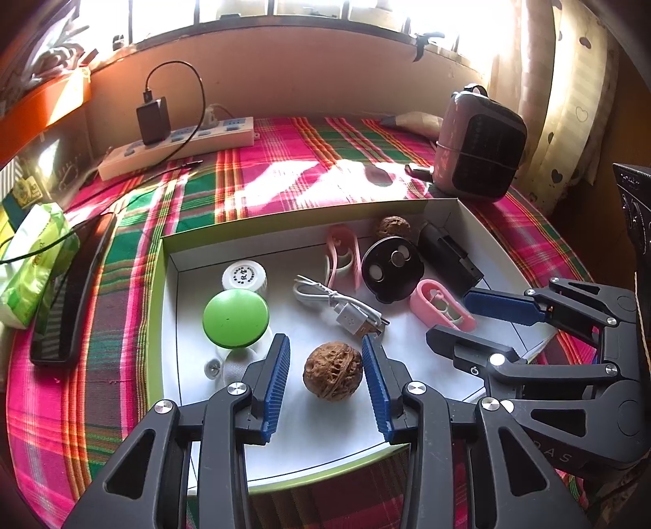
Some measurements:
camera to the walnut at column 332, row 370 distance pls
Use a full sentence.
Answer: From where the picture was taken, the walnut at column 332, row 370 is about 107 mm away.
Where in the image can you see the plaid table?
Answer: column 285, row 171
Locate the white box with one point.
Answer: column 486, row 239
